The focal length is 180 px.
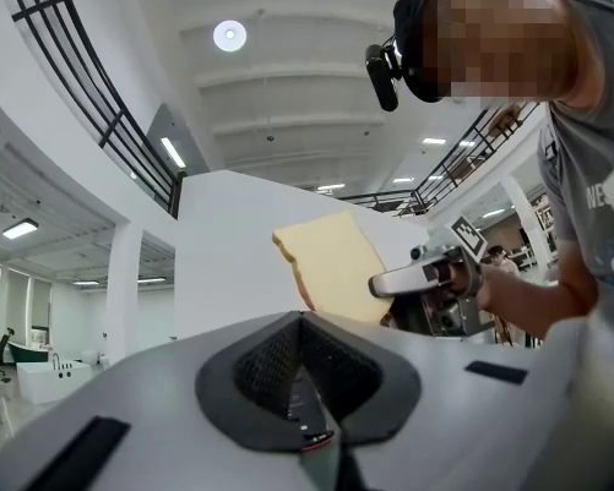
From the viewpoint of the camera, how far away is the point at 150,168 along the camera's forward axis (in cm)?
224.4

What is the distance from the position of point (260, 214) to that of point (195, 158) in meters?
2.967

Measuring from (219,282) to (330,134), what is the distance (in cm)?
574.6

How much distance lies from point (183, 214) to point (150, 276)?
8.592 ft

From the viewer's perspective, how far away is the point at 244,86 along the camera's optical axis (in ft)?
11.740

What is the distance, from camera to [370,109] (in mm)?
4883

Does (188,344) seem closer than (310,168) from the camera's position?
Yes

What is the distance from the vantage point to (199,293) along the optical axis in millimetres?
2298

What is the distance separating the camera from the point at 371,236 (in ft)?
9.345

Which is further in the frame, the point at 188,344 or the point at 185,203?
the point at 185,203

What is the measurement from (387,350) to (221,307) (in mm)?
2603

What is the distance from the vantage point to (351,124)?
17.467 ft

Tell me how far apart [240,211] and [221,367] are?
289.2 cm

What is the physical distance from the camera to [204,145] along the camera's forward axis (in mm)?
3900

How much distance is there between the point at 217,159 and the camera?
16.572 feet

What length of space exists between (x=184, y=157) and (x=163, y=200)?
3.124 m

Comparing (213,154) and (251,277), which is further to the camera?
(213,154)

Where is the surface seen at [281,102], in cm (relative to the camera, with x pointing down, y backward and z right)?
(-401.3, -424.1, -67.6)

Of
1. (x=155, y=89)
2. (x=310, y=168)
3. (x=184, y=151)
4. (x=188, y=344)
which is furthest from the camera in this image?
(x=310, y=168)

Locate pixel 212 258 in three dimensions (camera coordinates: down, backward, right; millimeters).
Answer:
(216, -2464, -1344)

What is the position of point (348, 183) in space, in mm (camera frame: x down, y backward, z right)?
(-2932, -8352, 2006)

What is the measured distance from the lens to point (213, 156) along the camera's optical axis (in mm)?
4695

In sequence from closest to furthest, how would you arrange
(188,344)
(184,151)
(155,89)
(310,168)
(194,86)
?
(188,344) → (155,89) → (194,86) → (184,151) → (310,168)
